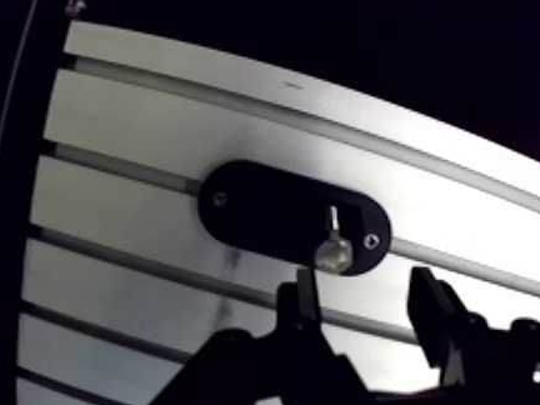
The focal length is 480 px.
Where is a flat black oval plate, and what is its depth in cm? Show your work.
Location: (264, 213)
Opposite edges: (198, 192), (390, 244)
Span in pixels = √((390 − 198)² + (244 − 192)²) = 199 px
True span ≈ 10.5 cm
Depth = focal length × true span ÷ span in pixels = 480 × 10.5 ÷ 199 = 25.3 cm
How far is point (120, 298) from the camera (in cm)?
26.6
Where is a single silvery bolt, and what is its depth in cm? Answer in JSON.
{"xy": [331, 244], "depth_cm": 20.9}
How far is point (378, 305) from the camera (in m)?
0.271
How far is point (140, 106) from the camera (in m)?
0.243
